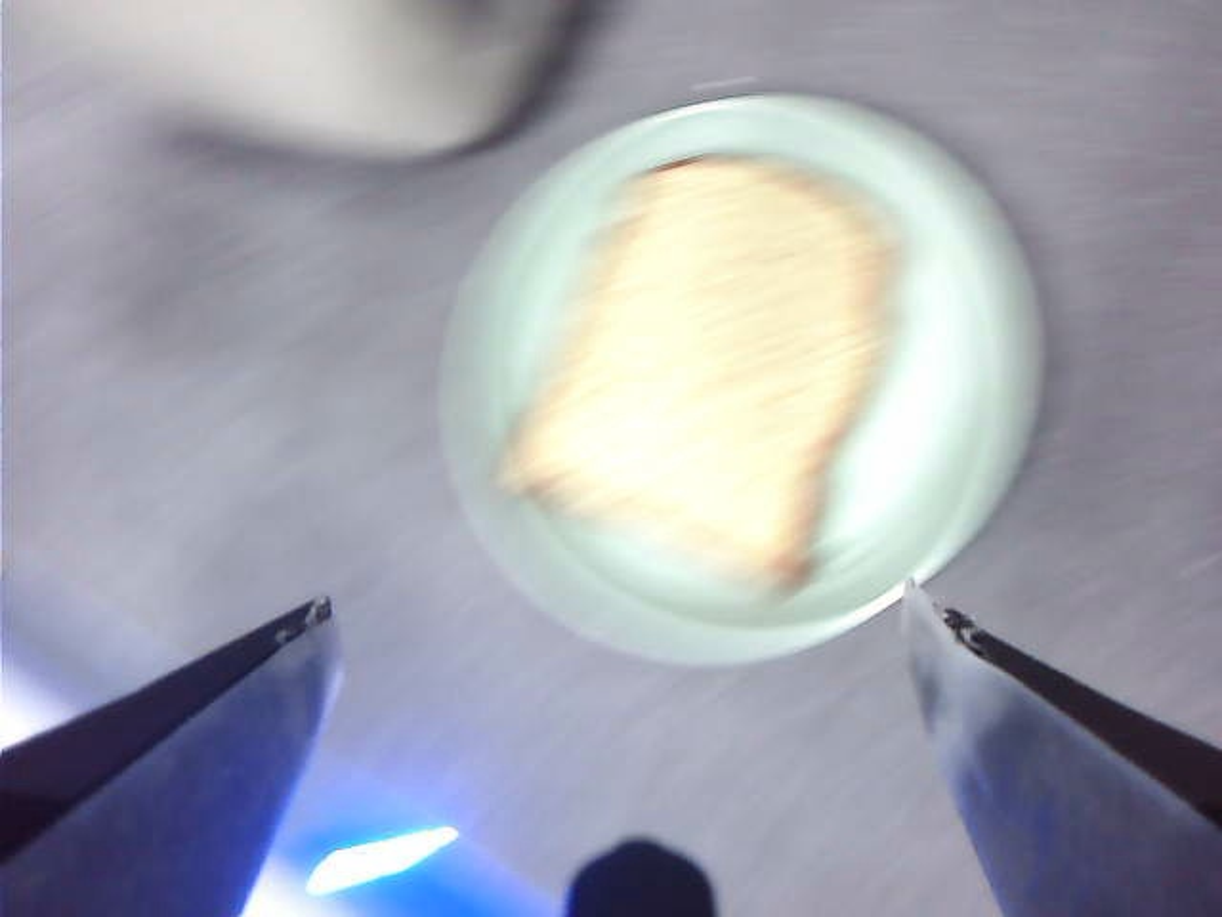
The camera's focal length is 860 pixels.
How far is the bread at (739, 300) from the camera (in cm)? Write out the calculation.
Actual span: about 13.7 cm
Edges: (650, 529), (791, 168)
Span in the image = sqrt((791 - 650)^2 + (529 - 168)^2) = 388 px
Distance = focal length * actual span / span in the image = 860 * 13.7 / 388 = 30.4 cm
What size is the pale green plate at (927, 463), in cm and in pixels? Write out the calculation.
Actual span: about 22.7 cm
Edges: (469, 511), (1010, 240)
Span in the image = sqrt((1010 - 469)^2 + (511 - 240)^2) = 605 px
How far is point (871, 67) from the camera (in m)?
0.32
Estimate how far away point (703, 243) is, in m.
0.31
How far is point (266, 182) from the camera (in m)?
0.42
